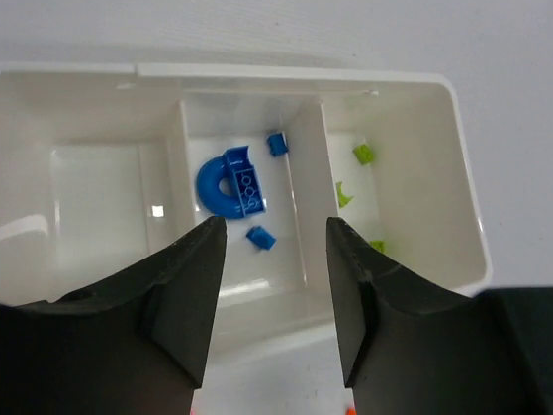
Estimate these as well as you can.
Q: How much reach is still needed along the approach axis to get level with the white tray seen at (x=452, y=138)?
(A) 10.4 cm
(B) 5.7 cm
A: (A)
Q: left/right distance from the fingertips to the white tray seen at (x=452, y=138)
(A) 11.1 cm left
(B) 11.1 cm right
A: (B)
